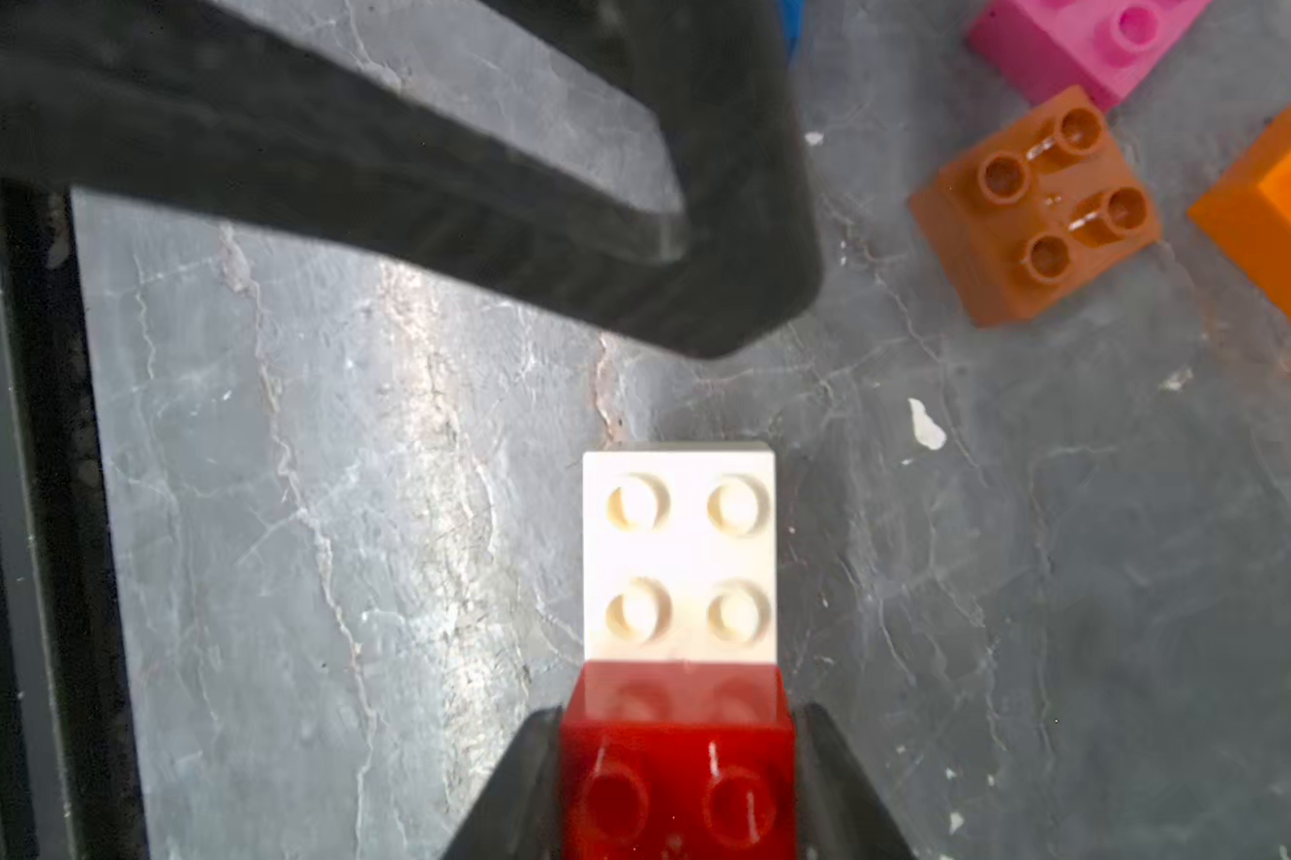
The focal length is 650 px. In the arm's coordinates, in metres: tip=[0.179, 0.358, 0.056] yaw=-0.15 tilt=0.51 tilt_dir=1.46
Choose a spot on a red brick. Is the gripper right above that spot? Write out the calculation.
Red brick: at (674, 806)
Where the gripper would land: (676, 741)
Offset right in the image ≈ -0.001 m
Offset up in the image ≈ -0.003 m
Image right, in the arm's axes = (cos(yaw), sin(yaw)) = (cos(-0.15), sin(-0.15)) = (0.989, -0.149)
Image up, in the arm's axes = (-sin(yaw), cos(yaw)) = (0.149, 0.989)
Move = offset right × image right + offset up × image up = -0.001 × (0.989, -0.149) + (-0.003) × (0.149, 0.989) = (-0.001, -0.003) m
Goal = tip + move = (0.179, 0.358) + (-0.001, -0.003) = (0.178, 0.355) m
Length of the move = √((-0.001)² + (-0.003)²) = 0.003 m
Lined up (within 0.02 m)? 0.003 < 0.02, so yes
